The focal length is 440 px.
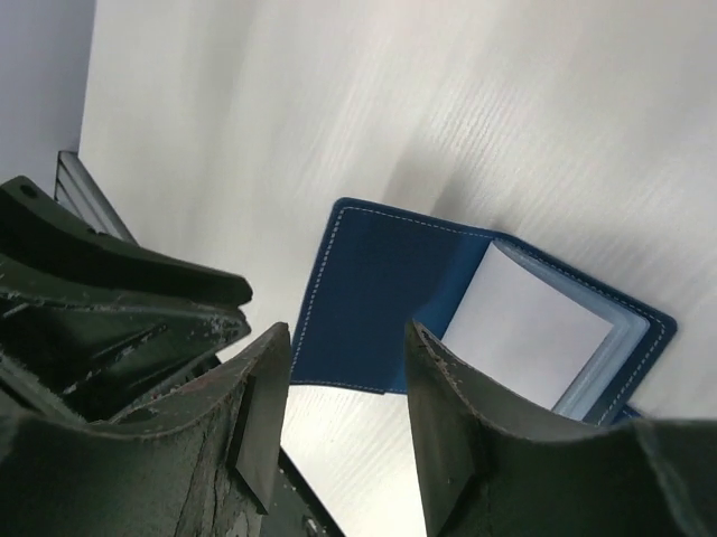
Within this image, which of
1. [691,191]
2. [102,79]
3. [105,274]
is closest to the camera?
[691,191]

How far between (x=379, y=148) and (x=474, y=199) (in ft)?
0.214

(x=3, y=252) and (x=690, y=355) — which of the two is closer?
(x=690, y=355)

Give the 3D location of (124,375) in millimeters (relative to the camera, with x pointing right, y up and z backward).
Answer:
(-103, -46, -193)

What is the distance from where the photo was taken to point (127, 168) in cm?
46.1

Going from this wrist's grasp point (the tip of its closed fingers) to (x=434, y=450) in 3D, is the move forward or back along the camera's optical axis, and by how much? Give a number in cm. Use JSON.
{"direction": "back", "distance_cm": 5.6}

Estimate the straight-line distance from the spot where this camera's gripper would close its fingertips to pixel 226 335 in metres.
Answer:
0.074

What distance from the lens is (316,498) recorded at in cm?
32.1

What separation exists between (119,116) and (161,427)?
48.9cm

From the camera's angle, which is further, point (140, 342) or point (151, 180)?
point (151, 180)

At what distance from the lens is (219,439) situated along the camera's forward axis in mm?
68

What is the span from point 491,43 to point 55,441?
0.719 feet

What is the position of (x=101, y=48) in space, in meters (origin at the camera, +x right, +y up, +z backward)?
(-0.276, 0.241, -0.467)

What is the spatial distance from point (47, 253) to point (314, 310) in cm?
12.3

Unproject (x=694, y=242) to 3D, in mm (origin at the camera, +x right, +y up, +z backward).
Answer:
(123, 11, -159)

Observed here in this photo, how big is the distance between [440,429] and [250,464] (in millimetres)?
38

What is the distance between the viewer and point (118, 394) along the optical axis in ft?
0.635

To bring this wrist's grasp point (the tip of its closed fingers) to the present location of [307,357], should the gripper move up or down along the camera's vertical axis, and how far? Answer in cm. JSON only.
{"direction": "down", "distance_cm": 2.0}

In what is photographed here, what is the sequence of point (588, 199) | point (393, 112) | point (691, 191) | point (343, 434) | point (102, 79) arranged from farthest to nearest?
point (102, 79) > point (343, 434) > point (393, 112) > point (588, 199) > point (691, 191)

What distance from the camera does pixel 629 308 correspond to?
17.1 centimetres

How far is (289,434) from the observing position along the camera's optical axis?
33.2 cm

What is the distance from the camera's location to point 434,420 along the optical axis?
0.093 metres

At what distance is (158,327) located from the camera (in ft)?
0.612

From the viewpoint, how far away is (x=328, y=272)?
191mm

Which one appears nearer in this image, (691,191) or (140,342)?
(691,191)

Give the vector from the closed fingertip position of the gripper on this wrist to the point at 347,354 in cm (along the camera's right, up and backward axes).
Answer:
(-0.1, -1.9, -6.4)

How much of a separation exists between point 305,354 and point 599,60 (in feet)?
0.576
